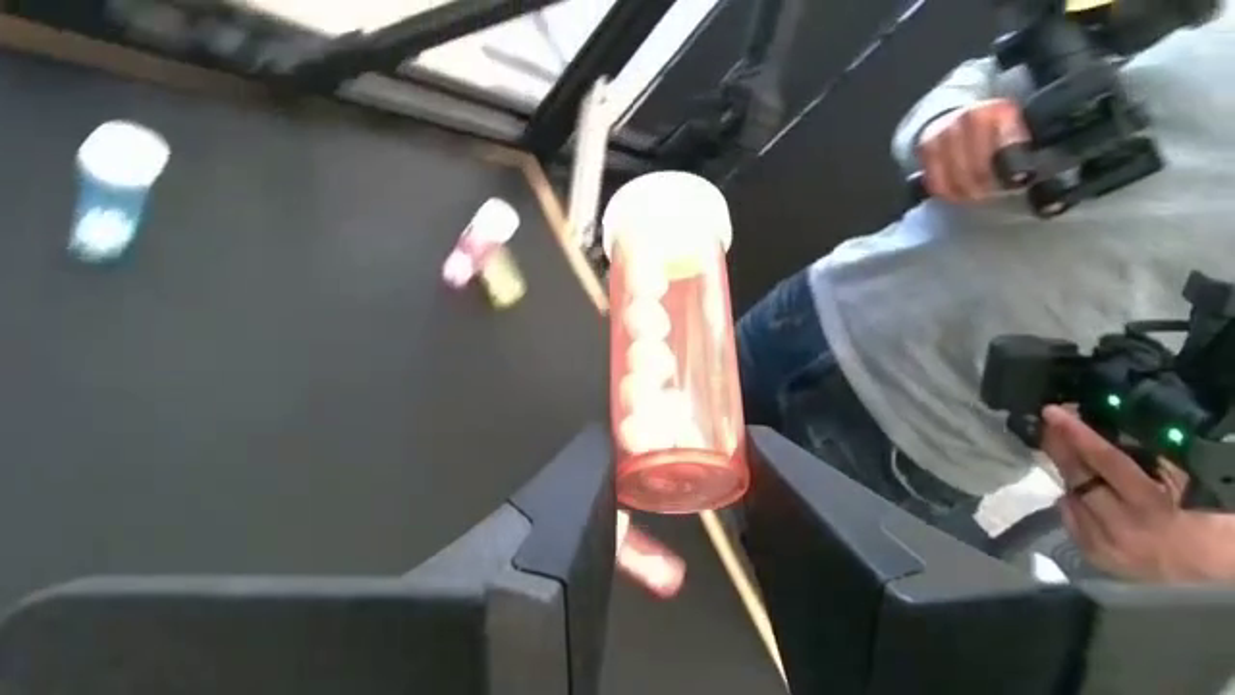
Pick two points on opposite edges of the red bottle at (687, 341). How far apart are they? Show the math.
True size ~ 2.3 cm
Endpoints: (607, 347), (734, 339)
Size in the image = sqrt((734 - 607)**2 + (347 - 339)**2) = 127 px
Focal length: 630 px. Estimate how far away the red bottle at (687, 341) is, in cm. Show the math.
Depth = focal length * true size / size in the image = 630 * 2.3 / 127 = 11.4 cm
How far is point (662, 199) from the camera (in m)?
0.129
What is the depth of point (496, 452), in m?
0.398
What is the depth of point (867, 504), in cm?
7.4
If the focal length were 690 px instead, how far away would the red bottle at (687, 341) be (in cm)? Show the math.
Depth = focal length * true size / size in the image = 690 * 2.3 / 127 = 12.5 cm
